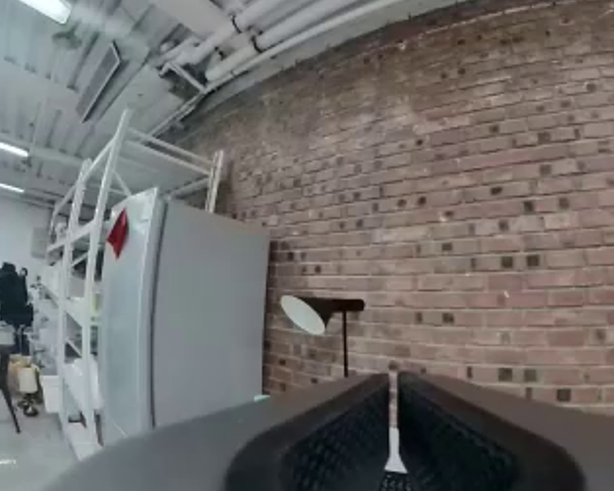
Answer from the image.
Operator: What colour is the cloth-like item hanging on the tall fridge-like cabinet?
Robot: Red
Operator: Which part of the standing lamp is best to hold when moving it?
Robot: its upright pole
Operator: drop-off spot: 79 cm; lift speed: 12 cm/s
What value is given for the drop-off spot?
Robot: 79 cm
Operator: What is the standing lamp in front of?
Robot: a brick wall
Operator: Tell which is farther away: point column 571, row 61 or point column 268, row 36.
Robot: Looking at point column 571, row 61 and point column 268, row 36, the one further back is point column 268, row 36.
